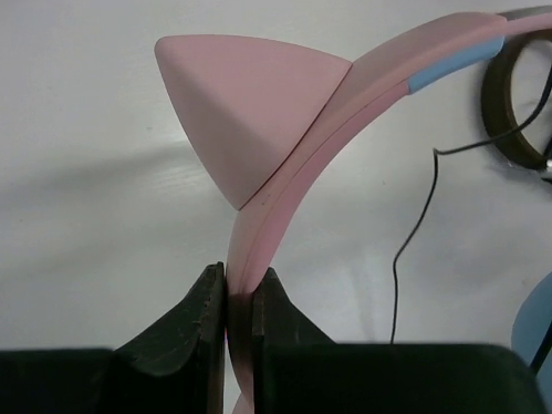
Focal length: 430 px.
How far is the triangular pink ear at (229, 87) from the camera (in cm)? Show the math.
True span: about 4.4 cm
Edge pixels: (163, 38), (299, 140)
Span in pixels = sqrt((299 - 163)^2 + (140 - 38)^2) = 170 px
Distance from the camera = focal length * true span / span in pixels = 430 * 4.4 / 170 = 11.1 cm
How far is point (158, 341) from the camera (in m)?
0.085
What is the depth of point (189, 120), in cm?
11.5
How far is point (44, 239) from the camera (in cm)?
30.3
